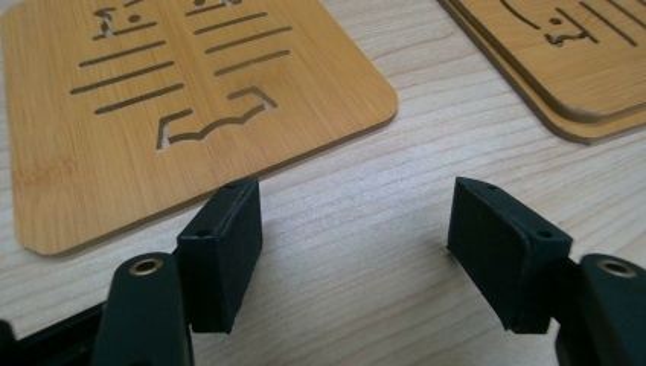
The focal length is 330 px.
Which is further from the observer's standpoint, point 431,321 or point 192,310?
point 431,321

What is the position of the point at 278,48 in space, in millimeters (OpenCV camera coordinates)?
(-20, -61, 148)

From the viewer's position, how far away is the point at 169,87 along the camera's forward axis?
0.439ft

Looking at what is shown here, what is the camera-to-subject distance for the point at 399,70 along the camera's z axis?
147 mm

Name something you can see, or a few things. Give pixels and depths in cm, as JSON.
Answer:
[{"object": "single coaster", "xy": [151, 107], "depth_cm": 12.8}]

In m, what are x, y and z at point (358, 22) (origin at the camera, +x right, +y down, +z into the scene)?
(0.018, -0.080, 0.164)

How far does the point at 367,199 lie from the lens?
0.114 meters

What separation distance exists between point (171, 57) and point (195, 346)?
0.117 m

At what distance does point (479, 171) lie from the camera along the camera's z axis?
0.400 feet

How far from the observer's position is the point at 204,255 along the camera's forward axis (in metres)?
0.064

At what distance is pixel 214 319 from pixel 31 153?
0.337 ft

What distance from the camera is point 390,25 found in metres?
0.164

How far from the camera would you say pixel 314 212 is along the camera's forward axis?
0.364 feet

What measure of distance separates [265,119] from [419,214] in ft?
0.218

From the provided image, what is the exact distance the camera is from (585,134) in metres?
0.129

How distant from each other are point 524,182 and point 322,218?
0.076 metres

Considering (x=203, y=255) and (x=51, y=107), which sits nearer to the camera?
(x=203, y=255)
